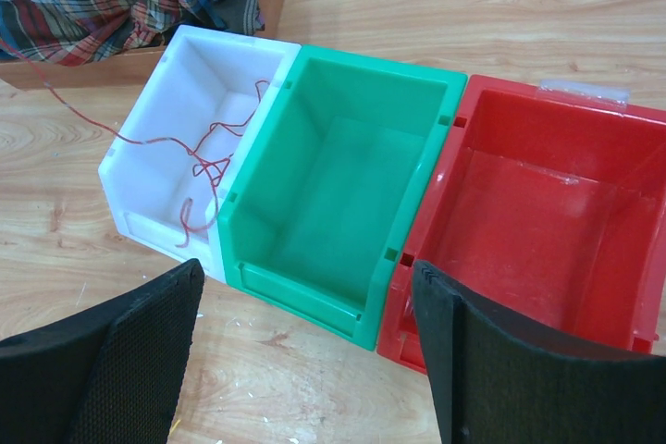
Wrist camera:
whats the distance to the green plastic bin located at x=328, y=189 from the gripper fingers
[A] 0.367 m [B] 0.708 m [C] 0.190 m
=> [C]
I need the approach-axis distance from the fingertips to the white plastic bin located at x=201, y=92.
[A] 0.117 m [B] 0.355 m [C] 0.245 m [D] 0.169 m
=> [C]
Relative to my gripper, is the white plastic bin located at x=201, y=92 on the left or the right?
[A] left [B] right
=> [A]
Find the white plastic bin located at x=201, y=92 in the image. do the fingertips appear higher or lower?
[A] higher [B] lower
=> [B]
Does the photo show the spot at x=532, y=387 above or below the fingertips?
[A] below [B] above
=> [A]
